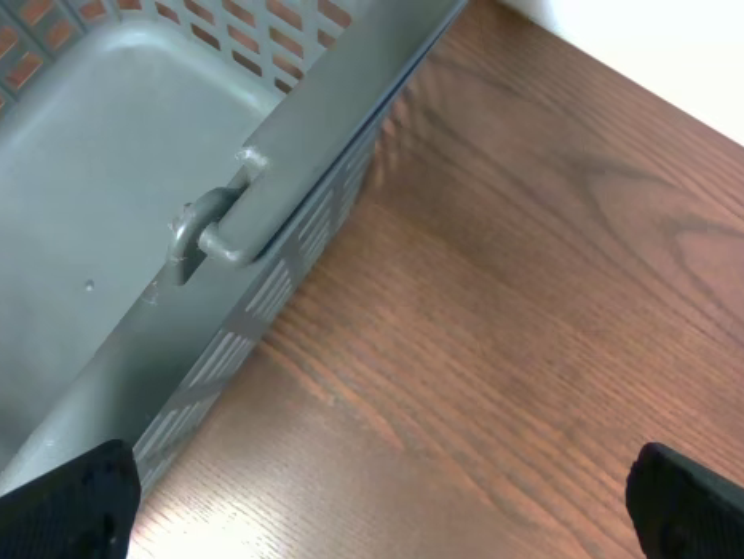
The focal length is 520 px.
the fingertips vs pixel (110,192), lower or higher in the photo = lower
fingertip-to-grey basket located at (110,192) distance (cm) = 35.8
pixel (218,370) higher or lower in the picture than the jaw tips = higher
